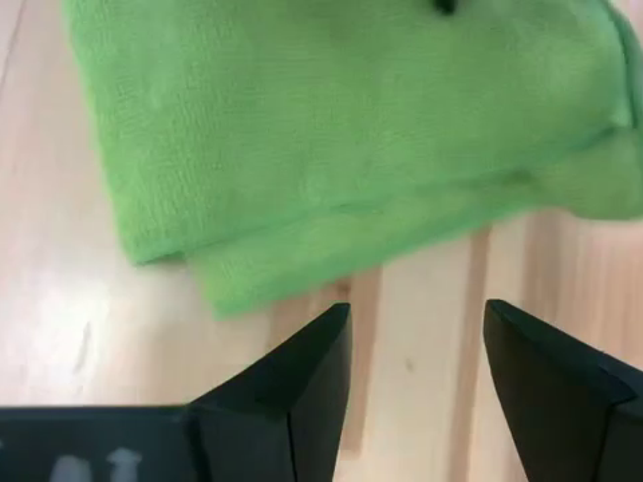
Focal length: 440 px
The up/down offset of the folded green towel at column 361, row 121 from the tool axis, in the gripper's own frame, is 4 centimetres up.
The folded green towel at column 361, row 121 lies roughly 8 centimetres from the fingertips.
